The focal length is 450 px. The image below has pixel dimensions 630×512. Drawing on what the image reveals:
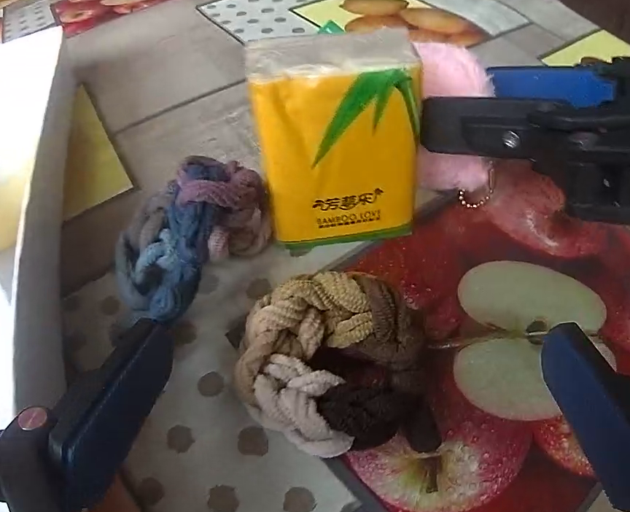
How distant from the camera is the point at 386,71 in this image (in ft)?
0.370

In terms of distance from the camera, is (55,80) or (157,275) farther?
(55,80)

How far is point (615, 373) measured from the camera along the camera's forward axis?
7.7 centimetres

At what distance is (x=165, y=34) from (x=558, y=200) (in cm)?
27.3

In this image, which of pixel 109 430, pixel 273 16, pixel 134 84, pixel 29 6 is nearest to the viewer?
pixel 109 430

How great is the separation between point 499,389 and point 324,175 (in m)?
0.088

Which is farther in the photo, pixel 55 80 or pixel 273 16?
pixel 273 16

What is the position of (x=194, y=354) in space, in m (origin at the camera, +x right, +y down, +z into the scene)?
(-0.039, 0.033, 0.141)

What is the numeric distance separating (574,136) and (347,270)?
90mm

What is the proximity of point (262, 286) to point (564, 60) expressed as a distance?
27.0 cm

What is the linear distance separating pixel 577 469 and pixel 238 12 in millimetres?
343

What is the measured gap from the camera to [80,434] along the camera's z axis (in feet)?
0.229

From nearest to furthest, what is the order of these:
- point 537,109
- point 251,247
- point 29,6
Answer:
point 537,109, point 251,247, point 29,6

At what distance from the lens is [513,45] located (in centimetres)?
27.2

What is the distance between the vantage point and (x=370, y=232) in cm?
15.9

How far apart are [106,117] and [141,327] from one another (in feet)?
0.546

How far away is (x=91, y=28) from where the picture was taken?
294mm

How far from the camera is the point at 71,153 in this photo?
202 millimetres

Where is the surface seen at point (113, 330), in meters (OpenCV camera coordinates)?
(-0.071, 0.027, 0.146)

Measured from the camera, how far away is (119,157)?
0.200 meters

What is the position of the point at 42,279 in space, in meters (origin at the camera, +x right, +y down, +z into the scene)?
(-0.091, 0.010, 0.130)

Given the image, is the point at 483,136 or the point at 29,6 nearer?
the point at 483,136

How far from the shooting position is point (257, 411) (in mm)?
122
